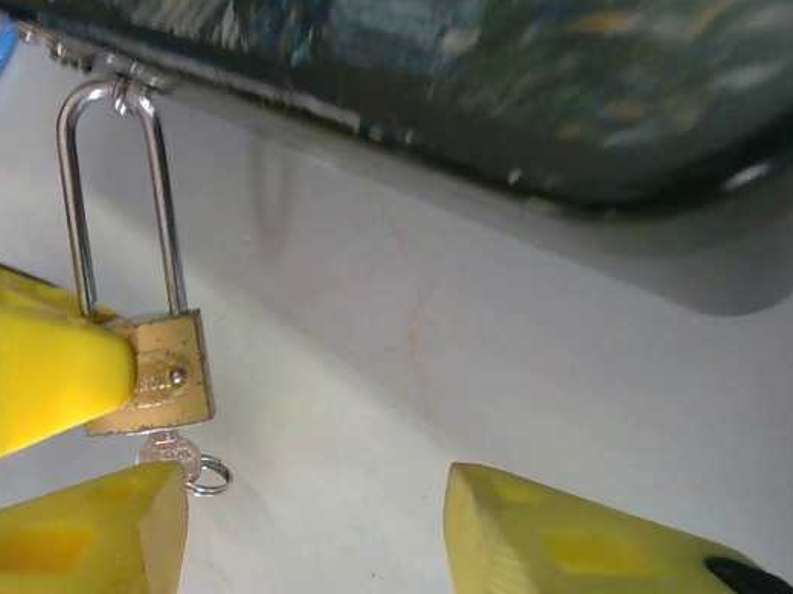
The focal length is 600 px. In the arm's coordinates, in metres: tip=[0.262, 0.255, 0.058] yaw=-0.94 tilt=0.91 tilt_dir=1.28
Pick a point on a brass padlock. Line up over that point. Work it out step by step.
Brass padlock: pixel (153, 367)
Spot straight below the gripper: (454, 468)
Gap right in the picture ≈ -0.053 m
Gap up in the picture ≈ 0.021 m
Picture right, in the arm's axes = (cos(yaw), sin(yaw)) = (cos(-0.94), sin(-0.94)) = (0.590, -0.808)
Picture up, in the arm's axes = (-sin(yaw), cos(yaw)) = (0.808, 0.590)
Move = gap right × picture right + gap up × picture up = -0.053 × (0.590, -0.808) + 0.021 × (0.808, 0.590) = (-0.014, 0.055) m
Goal = tip + move = (0.262, 0.255) + (-0.014, 0.055) = (0.248, 0.310) m
Distance to move = √((-0.014)² + 0.055²) = 0.057 m
Already lined up (within 0.02 m)? 0.057 ≥ 0.02, so no
